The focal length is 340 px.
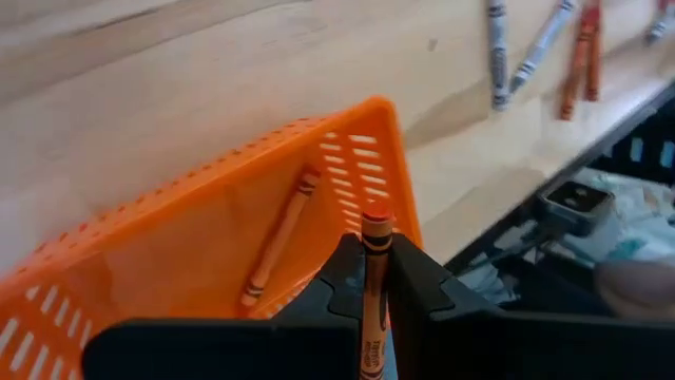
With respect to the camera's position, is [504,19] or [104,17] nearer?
[104,17]

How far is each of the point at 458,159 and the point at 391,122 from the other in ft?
0.464

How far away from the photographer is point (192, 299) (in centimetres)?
17.5

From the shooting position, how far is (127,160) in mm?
143

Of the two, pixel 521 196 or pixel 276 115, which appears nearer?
pixel 276 115

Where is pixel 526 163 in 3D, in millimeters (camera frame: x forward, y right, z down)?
(313, 172, -28)

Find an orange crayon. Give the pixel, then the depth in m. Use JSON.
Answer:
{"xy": [373, 285], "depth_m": 0.091}

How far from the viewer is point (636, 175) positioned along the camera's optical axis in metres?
0.630

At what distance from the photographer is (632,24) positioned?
0.338 m

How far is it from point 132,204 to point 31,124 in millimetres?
44

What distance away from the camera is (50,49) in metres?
0.120

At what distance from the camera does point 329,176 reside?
0.189 m

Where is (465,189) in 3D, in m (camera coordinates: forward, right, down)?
(0.276, 0.102, -0.003)

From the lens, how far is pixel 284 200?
186 mm

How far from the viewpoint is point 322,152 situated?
0.181m

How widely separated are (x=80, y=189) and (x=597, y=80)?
1.348 feet

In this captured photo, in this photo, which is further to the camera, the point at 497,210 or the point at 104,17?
the point at 497,210
